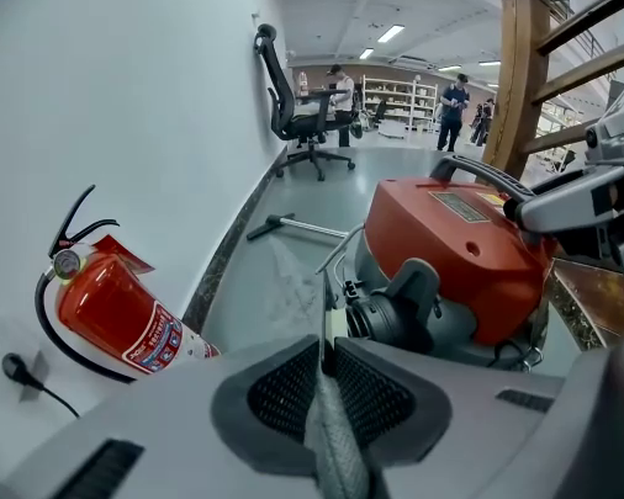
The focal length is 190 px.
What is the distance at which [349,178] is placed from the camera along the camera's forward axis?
4.624 feet

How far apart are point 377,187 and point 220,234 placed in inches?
27.08

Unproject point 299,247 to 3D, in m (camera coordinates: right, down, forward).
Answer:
(-0.055, -0.010, 0.777)

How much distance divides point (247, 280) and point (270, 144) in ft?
4.355

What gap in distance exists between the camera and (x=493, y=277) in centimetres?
9.0

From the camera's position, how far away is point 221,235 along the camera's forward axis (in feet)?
2.364

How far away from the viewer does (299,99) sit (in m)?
1.424

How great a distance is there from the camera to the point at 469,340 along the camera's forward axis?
0.115 meters

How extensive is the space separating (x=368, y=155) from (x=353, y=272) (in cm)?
213.1

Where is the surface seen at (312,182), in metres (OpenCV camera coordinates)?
(0.001, -0.508, 1.367)

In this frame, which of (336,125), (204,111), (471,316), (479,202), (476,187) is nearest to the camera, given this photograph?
(471,316)

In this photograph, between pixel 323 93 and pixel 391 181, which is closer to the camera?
pixel 391 181

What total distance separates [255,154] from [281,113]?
14.74 inches

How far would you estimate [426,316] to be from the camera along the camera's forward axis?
10.5cm

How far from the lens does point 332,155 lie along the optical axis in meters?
1.535

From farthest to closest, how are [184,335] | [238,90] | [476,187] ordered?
[238,90], [184,335], [476,187]

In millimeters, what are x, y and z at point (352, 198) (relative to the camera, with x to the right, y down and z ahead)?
(250, -321, 1128)

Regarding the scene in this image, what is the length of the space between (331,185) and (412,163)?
3.801ft

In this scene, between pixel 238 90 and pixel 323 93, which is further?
pixel 323 93

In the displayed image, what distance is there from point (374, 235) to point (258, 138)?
1313 millimetres

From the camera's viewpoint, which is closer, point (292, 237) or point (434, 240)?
point (434, 240)

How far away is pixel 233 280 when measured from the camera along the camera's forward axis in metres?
0.664

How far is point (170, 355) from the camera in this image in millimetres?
247
